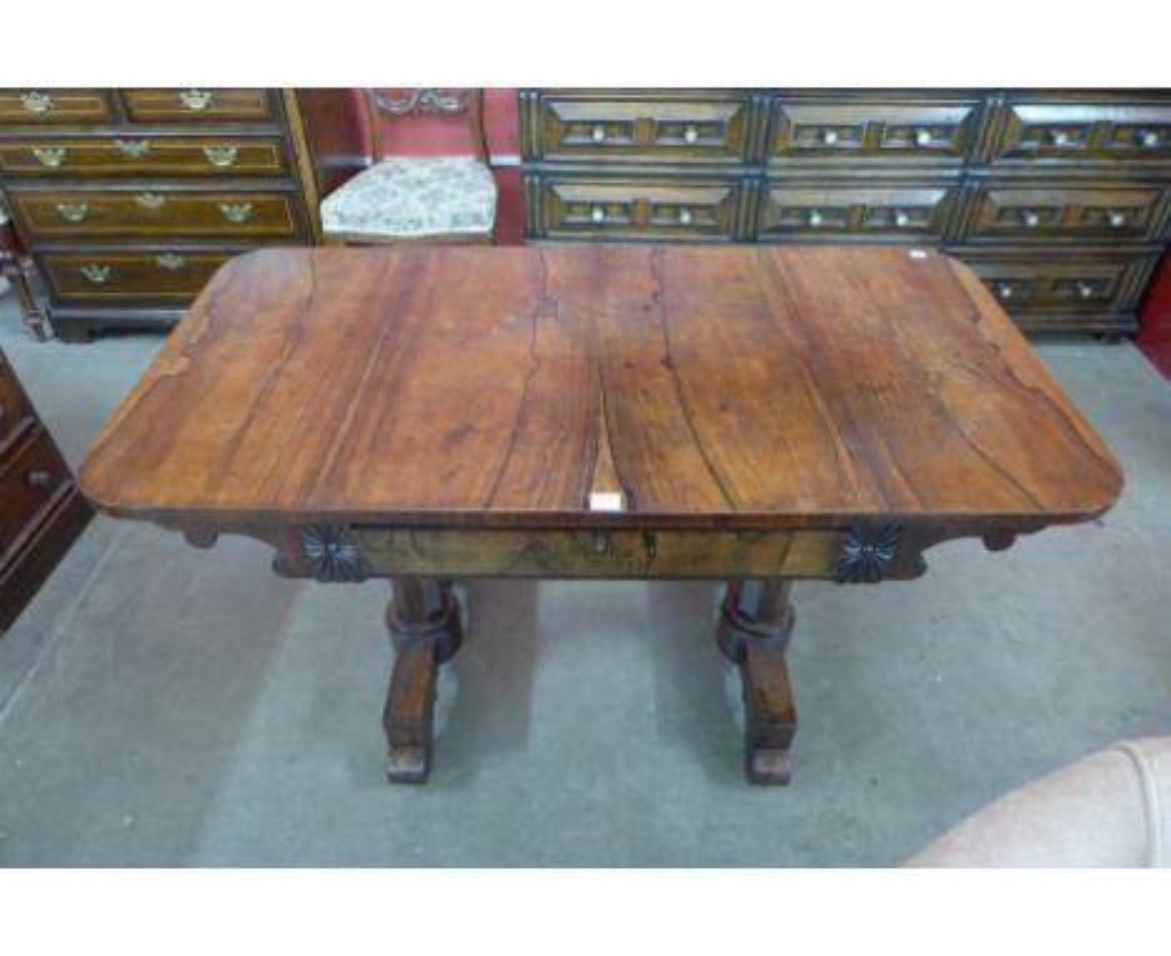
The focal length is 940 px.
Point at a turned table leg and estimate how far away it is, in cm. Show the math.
Position in the image: (416, 669)
Endpoints: (404, 782), (429, 579)
Size in pixels = sqrt((429 - 404)**2 + (782 - 579)**2) = 205 px
Actual size ~ 37.4 cm
Distance = focal length * actual size / size in pixels = 940 * 37.4 / 205 = 171.5 cm
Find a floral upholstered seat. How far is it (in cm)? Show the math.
Position in the image: (414, 201)
Endpoints: (321, 211), (494, 191)
Size in pixels = sqrt((494 - 321)**2 + (211 - 191)**2) = 174 px
Actual size ~ 44.5 cm
Distance = focal length * actual size / size in pixels = 940 * 44.5 / 174 = 240.4 cm
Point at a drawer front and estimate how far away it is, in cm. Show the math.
Position in the image: (153, 213)
Endpoints: (13, 211), (296, 218)
Size in pixels = sqrt((296 - 13)**2 + (218 - 211)**2) = 283 px
Actual size ~ 75.6 cm
Distance = focal length * actual size / size in pixels = 940 * 75.6 / 283 = 251.1 cm
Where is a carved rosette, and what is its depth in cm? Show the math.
Position in the image: (866, 551)
Endpoints: (839, 581), (894, 524)
Size in pixels = sqrt((894 - 839)**2 + (581 - 524)**2) = 79 px
Actual size ~ 10.5 cm
Distance = focal length * actual size / size in pixels = 940 * 10.5 / 79 = 124.9 cm
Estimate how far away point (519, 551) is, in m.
1.25
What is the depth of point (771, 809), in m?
1.62
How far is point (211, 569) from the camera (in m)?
2.05
